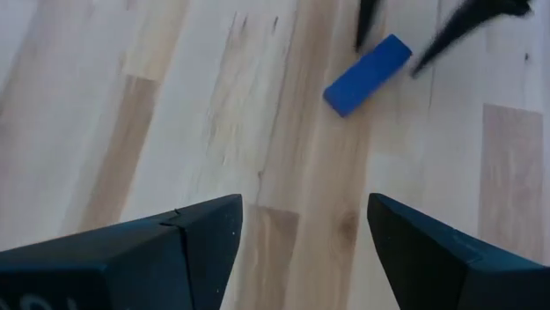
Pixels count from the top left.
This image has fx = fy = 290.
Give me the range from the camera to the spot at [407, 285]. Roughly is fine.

Close to 8 cm.

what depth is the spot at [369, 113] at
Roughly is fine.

That's 23 cm.

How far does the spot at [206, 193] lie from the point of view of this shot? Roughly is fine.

Roughly 22 cm from the viewpoint.

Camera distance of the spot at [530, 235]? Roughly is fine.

Maybe 21 cm.

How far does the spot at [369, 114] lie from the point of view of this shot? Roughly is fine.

Close to 23 cm.

